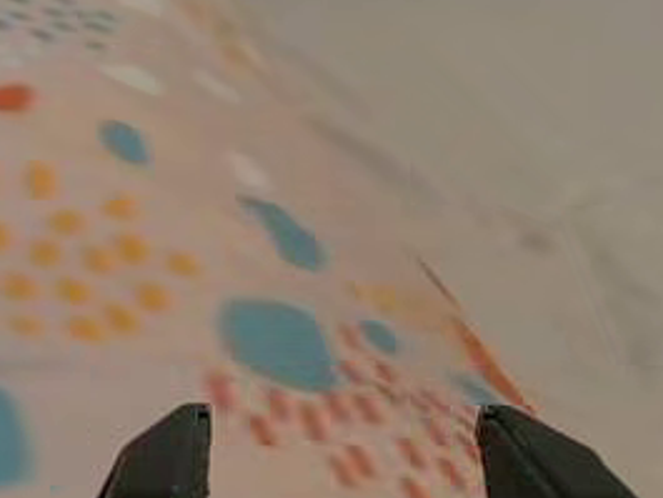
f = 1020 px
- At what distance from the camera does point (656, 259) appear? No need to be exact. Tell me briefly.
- Measured from the camera, point (656, 259) is 481 mm away.
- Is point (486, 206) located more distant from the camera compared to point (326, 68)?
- No
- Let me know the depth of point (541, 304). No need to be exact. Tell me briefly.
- Looking through the camera, point (541, 304) is about 445 mm away.
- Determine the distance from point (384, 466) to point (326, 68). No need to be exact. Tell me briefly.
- Straight-line distance, point (384, 466) to point (326, 68): 431 mm.
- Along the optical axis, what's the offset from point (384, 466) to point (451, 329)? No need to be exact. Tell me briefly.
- The additional distance from the camera to point (451, 329), beyond point (384, 466), is 76 mm.
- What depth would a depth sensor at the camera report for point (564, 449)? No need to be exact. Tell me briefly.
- Seen from the camera, point (564, 449) lies at a depth of 99 mm.
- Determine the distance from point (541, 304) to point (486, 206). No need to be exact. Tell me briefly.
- The distance separating point (541, 304) and point (486, 206) is roughly 75 mm.
